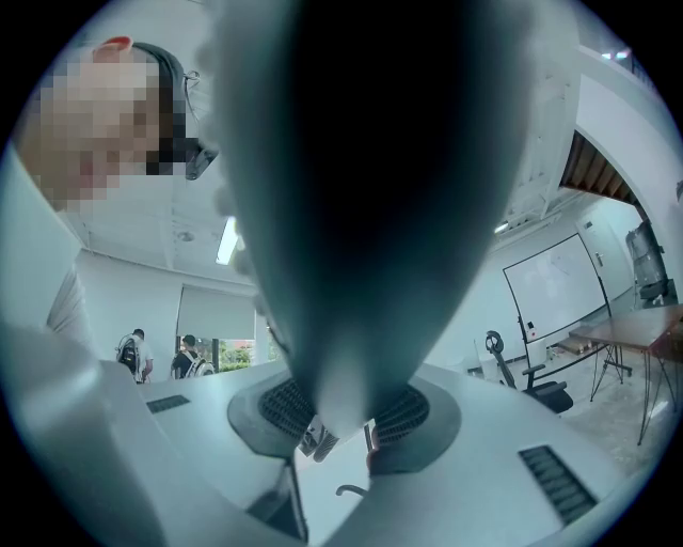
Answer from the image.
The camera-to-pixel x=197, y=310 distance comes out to 2.4 m.
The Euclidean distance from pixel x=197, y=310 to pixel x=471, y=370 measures 5.9 m.
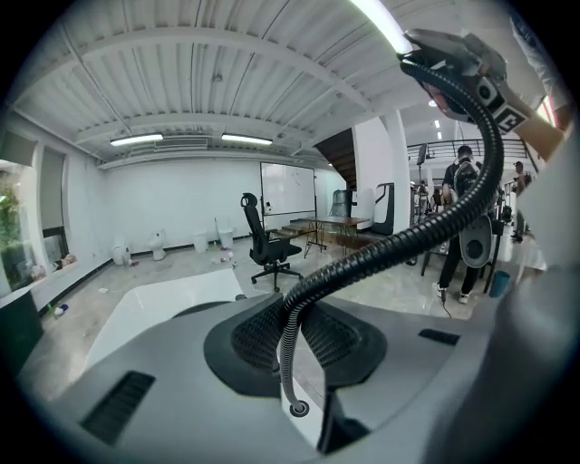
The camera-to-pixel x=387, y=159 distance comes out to 2.7 m.
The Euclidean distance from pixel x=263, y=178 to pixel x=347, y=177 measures 3.3 m.
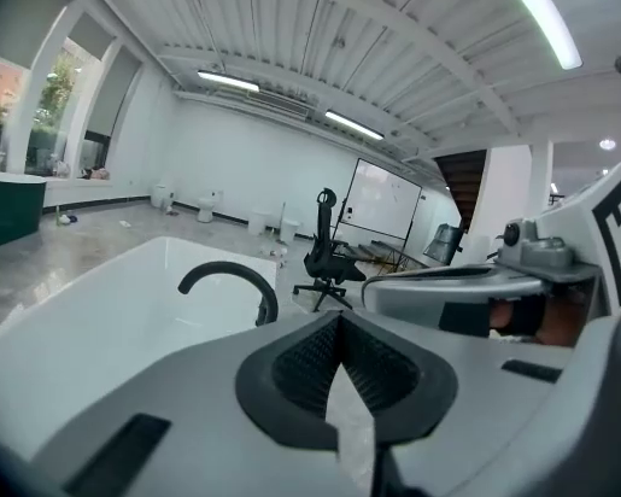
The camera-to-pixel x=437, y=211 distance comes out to 4.8 m.
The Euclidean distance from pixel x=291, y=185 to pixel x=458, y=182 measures 3.9 m.
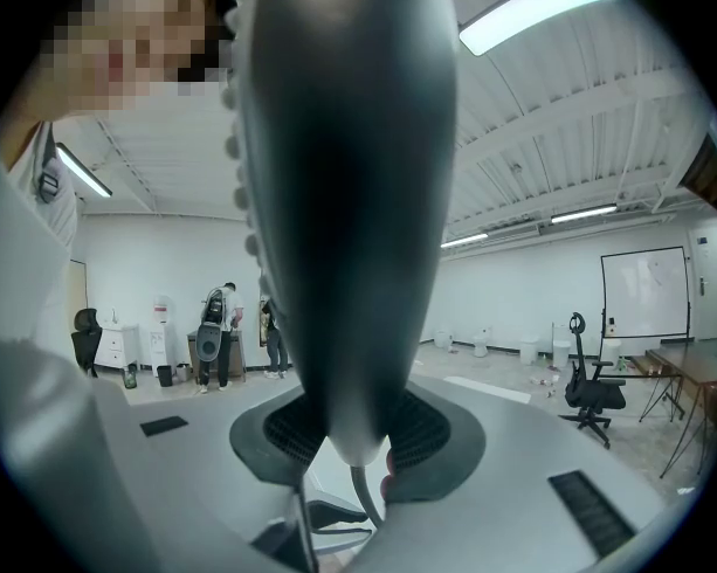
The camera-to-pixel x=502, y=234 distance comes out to 3.1 m.
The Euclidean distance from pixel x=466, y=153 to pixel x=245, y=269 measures 3.7 m.
